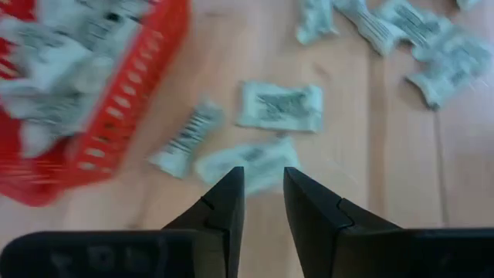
compared to the stray packet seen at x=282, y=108, the red basket seen at x=35, y=178 is more to the left in this shot.
Vertical direction in the photo, the stray packet to the red basket seen at x=35, y=178: down.
